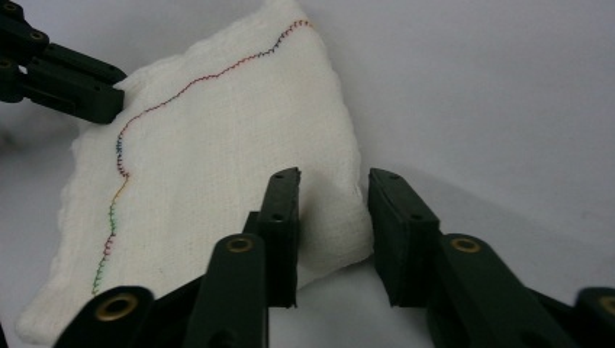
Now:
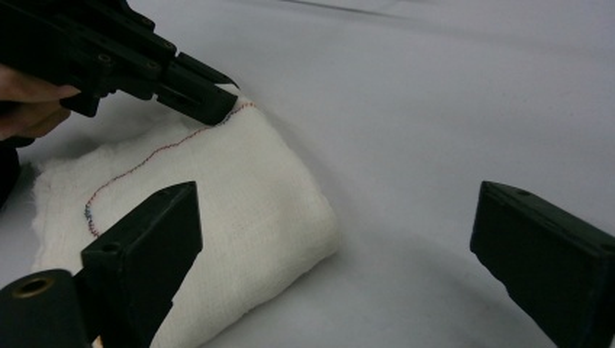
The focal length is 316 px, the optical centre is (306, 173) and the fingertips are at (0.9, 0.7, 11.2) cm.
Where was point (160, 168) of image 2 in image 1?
[195, 105]
